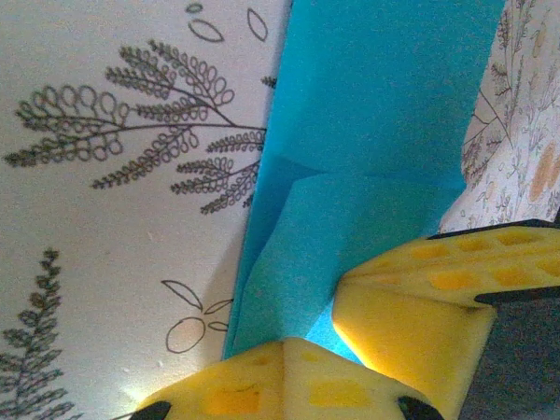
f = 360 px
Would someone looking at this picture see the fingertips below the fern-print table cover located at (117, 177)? yes
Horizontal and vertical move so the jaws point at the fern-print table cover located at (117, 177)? left: 0.03 meters, up: 0.05 meters
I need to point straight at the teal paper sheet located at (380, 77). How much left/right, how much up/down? right: 0.02 meters, up: 0.07 meters
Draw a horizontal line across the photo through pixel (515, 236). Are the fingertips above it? no
